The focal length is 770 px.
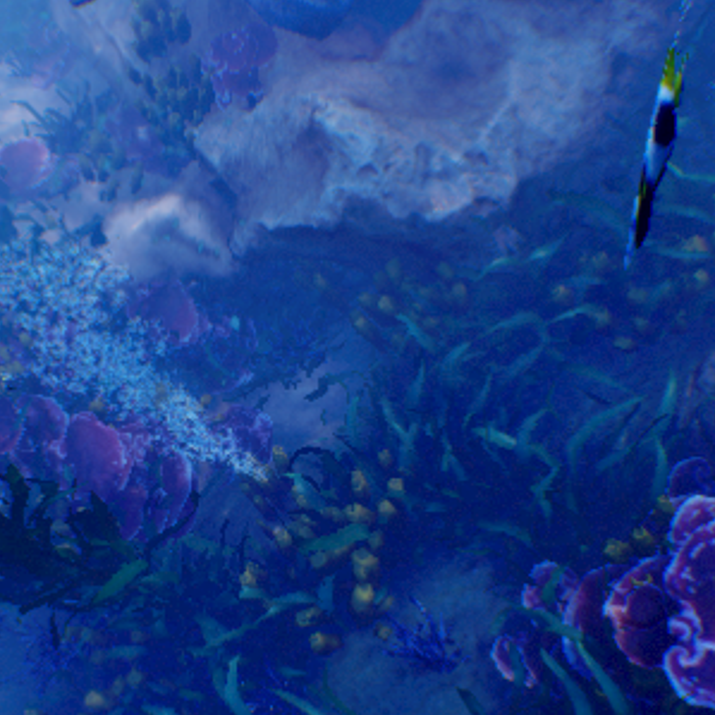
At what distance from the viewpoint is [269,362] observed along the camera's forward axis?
8.54 metres

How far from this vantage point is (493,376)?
6.89m

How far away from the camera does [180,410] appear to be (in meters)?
7.78

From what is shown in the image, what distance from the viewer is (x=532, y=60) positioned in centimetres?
743

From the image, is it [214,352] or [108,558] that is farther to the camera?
[214,352]

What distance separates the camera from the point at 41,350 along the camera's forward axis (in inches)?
302

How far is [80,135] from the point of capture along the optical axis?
9.69 meters

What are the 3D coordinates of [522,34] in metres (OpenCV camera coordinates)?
(1.35, -2.76, 7.47)

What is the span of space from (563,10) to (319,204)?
2620 millimetres

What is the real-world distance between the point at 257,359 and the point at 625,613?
190 inches

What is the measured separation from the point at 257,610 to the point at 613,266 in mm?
4241

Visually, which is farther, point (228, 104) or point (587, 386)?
point (228, 104)

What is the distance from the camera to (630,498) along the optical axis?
19.1 feet

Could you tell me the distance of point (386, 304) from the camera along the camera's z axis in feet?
24.6

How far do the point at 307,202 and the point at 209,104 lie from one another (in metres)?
2.18

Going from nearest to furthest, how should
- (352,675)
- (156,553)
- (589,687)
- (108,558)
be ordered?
(589,687)
(108,558)
(352,675)
(156,553)

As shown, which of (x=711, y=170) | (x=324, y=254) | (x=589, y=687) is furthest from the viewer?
(x=324, y=254)

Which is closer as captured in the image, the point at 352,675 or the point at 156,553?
the point at 352,675

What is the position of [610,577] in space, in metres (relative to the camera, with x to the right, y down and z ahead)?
(1.58, 1.45, 5.08)

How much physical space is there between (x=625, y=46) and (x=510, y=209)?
5.46ft

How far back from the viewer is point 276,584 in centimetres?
621

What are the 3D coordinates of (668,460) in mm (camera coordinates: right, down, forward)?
(2212, 805, 5976)

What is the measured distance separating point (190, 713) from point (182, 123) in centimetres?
621
